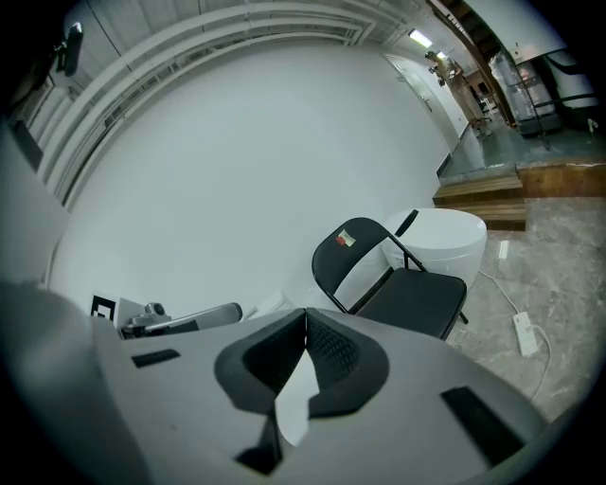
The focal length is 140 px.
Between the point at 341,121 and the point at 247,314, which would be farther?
the point at 341,121

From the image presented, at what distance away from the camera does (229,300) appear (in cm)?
86.2

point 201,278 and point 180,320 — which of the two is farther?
point 201,278

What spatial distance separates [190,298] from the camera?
78.2 centimetres

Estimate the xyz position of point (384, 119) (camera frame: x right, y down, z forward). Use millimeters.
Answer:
(857, -1265, 1132)

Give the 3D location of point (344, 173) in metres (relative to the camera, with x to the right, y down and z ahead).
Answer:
(0.312, -0.508, 1.033)

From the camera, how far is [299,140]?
0.936 metres

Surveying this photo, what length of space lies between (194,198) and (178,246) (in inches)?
12.99

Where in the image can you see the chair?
(389,277)

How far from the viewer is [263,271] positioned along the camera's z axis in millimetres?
915

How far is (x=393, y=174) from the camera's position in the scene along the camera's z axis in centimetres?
116.3

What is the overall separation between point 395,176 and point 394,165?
12.0 centimetres

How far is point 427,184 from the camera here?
51.73 inches

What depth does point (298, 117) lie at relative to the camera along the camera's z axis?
922mm

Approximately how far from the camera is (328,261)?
0.645 m

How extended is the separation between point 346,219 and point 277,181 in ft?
1.849

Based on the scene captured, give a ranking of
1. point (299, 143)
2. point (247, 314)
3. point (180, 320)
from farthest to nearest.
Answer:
point (299, 143) > point (247, 314) > point (180, 320)

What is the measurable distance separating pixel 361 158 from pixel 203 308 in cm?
166.9
